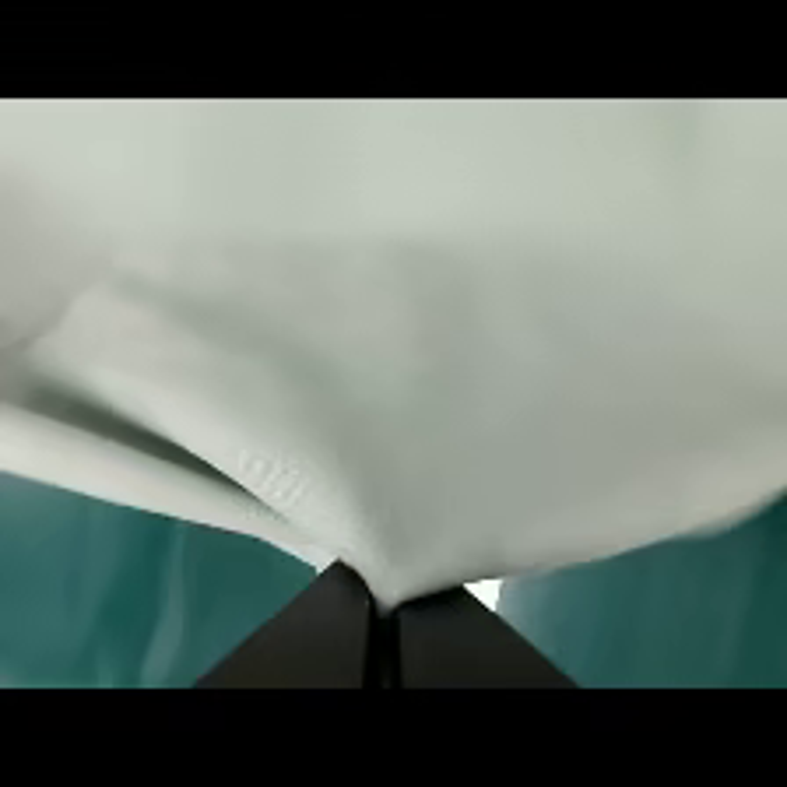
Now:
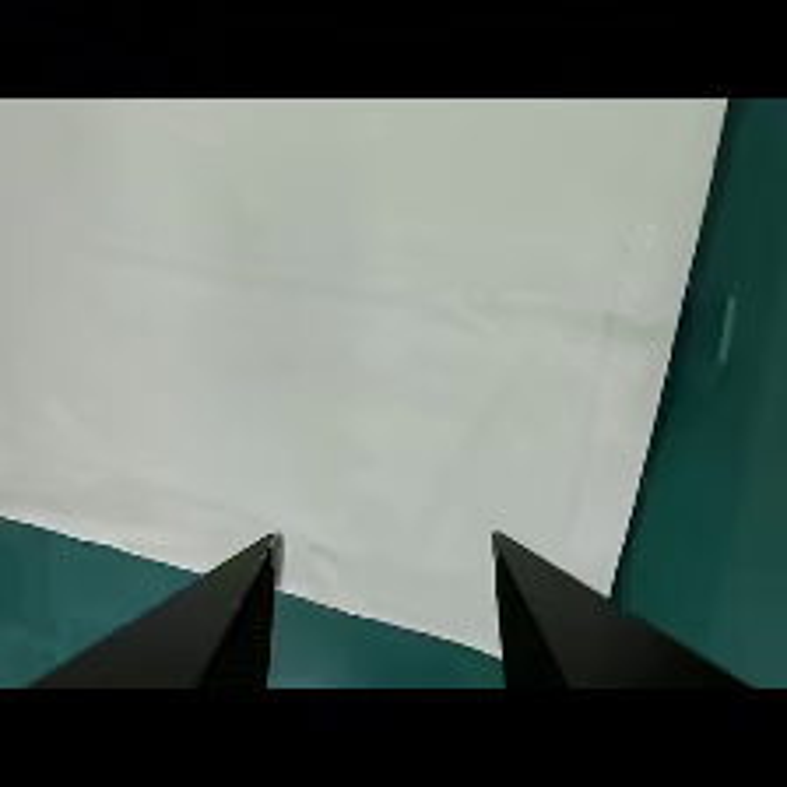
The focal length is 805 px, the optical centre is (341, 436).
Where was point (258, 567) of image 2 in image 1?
on the gripper
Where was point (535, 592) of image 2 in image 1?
on the gripper
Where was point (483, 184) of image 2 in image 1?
out of view
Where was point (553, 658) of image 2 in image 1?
on the gripper
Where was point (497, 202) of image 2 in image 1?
out of view
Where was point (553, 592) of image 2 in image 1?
on the gripper
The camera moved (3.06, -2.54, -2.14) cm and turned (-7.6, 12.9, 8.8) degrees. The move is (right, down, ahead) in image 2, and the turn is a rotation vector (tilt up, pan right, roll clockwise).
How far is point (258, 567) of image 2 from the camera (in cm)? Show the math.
In image 1: it moves with the camera, so can't triangulate
Estimated depth ~ 14.7 cm
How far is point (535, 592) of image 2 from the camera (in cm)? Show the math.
In image 1: it moves with the camera, so can't triangulate
Estimated depth ~ 14.4 cm
